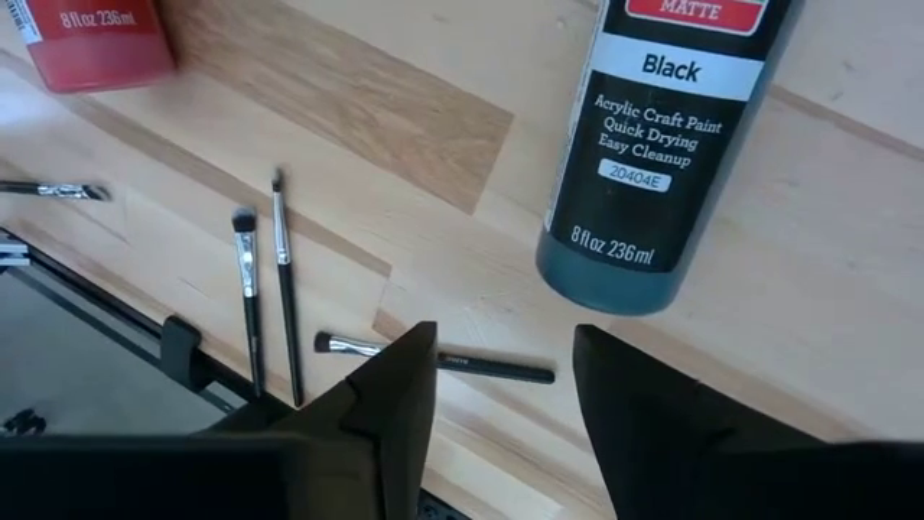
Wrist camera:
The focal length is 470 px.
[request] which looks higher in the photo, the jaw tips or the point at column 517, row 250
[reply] the point at column 517, row 250
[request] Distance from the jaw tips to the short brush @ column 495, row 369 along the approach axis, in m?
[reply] 0.098 m
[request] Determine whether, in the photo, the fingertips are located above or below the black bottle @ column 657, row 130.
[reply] below
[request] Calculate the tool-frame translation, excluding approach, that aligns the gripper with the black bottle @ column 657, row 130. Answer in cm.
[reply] right: 3.9 cm, up: 4.5 cm
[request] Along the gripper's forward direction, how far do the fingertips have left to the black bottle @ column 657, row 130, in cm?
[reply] 2.7 cm
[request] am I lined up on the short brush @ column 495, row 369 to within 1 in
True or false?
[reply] false
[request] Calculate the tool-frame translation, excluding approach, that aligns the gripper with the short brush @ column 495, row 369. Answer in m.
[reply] right: 0.005 m, down: 0.072 m
